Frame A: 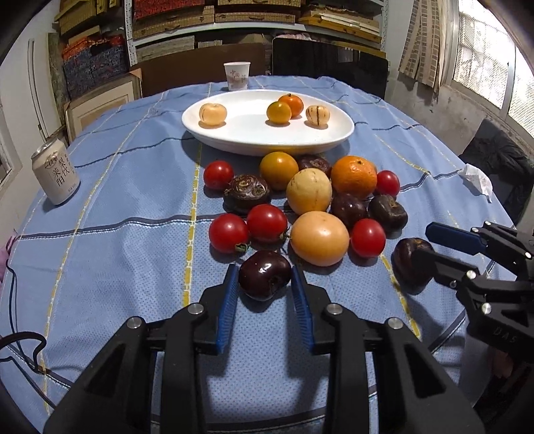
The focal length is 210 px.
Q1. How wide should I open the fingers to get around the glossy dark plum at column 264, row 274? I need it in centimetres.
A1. 3.2 centimeters.

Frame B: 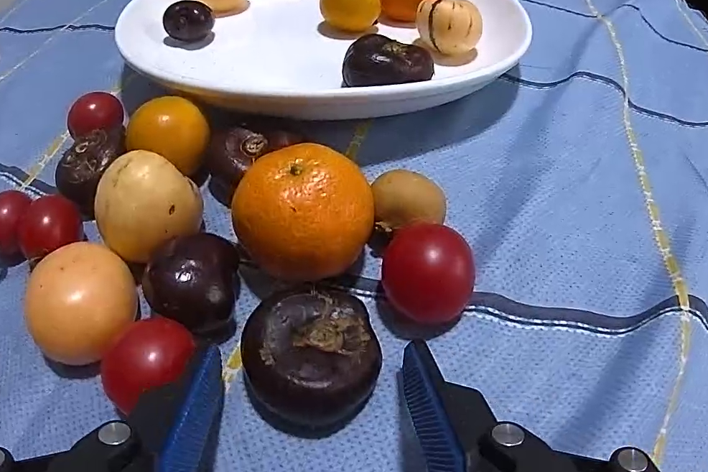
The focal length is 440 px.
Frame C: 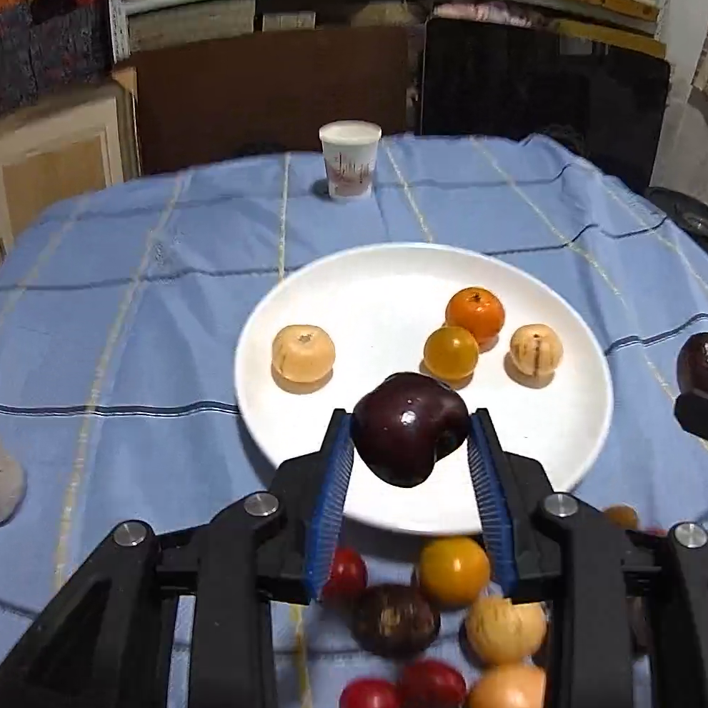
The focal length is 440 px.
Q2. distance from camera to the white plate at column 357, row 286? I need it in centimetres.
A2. 36.4 centimeters.

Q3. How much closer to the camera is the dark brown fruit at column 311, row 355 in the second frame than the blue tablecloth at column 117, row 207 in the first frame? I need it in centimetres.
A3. 6.9 centimeters.

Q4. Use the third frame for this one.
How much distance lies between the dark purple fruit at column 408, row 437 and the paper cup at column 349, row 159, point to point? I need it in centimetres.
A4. 43.2 centimeters.

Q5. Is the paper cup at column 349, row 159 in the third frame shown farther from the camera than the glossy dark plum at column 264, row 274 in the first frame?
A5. Yep.

